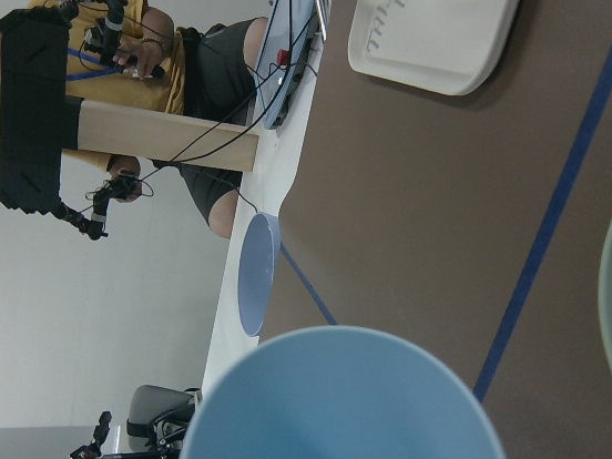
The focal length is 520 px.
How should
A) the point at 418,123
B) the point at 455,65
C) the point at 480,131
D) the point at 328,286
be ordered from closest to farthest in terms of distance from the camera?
the point at 480,131, the point at 455,65, the point at 418,123, the point at 328,286

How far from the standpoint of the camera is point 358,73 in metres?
0.510

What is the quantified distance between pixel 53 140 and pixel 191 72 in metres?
0.537

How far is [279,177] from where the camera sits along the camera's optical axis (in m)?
1.034

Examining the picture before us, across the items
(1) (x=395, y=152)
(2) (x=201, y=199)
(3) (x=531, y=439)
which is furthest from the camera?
(2) (x=201, y=199)

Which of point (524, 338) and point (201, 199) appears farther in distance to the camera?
point (201, 199)

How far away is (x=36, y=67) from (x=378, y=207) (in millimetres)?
881

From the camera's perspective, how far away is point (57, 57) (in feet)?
3.385

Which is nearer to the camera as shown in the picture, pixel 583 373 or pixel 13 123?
pixel 583 373

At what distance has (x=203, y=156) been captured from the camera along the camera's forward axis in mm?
1195

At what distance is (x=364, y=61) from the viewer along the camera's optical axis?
0.480 metres

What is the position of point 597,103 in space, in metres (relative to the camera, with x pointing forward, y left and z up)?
(0.257, -0.143, 0.062)

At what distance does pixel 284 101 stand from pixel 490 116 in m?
0.716

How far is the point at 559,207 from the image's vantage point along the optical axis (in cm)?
27.1

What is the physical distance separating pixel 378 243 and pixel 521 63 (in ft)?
0.607

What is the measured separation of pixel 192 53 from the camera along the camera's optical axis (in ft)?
4.966

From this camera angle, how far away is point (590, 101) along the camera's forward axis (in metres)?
0.260

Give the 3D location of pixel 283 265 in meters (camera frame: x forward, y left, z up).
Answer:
(0.665, 0.029, -0.047)

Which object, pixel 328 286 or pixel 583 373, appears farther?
pixel 328 286

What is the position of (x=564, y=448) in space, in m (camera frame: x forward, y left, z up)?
(0.251, -0.127, -0.108)

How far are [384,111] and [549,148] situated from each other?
0.195 metres

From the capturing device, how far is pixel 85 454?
92.2 centimetres

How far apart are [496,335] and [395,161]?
0.582 feet
